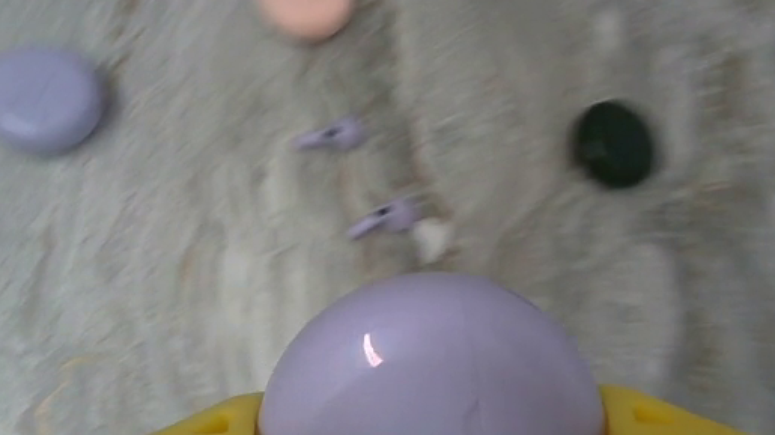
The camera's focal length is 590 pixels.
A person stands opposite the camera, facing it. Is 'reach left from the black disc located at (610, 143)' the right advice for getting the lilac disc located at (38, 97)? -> no
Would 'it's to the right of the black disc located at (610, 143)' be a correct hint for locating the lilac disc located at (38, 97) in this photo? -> no
